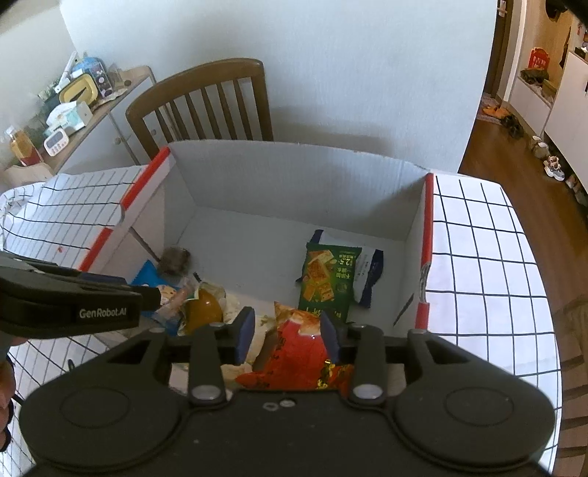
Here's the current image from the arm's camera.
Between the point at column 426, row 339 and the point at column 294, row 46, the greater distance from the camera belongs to the point at column 294, row 46.
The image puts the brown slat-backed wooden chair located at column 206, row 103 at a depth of 782 millimetres.
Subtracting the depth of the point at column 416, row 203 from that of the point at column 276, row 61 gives 561 millimetres.
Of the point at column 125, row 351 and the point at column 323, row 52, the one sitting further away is the point at column 323, row 52.
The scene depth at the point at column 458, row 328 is 231 millimetres.
